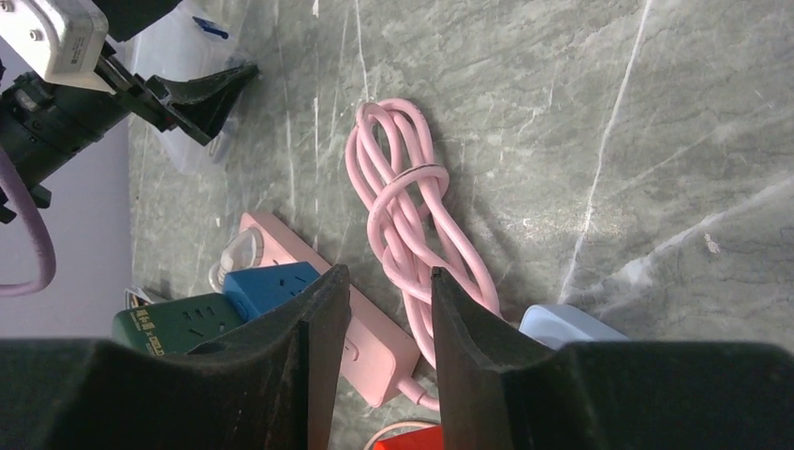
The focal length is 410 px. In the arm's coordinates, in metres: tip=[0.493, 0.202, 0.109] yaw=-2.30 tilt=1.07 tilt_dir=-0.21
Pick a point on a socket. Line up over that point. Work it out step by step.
Socket: at (381, 351)
Going straight down, the gripper lands at: (513, 257)
Error right in the image ≈ -0.074 m
Error up in the image ≈ -0.060 m
Image right, in the arm's axes = (cos(yaw), sin(yaw)) = (cos(-2.30), sin(-2.30)) = (-0.666, -0.746)
Image up, in the arm's axes = (-sin(yaw), cos(yaw)) = (0.746, -0.666)
Move = error right × image right + error up × image up = -0.074 × (-0.666, -0.746) + (-0.060) × (0.746, -0.666) = (0.005, 0.095) m
Goal = tip + move = (0.493, 0.202) + (0.005, 0.095) = (0.498, 0.297) m
Length of the move = √(0.005² + 0.095²) = 0.095 m
Lined up before moving (within 0.02 m)? 0.095 ≥ 0.02, so no
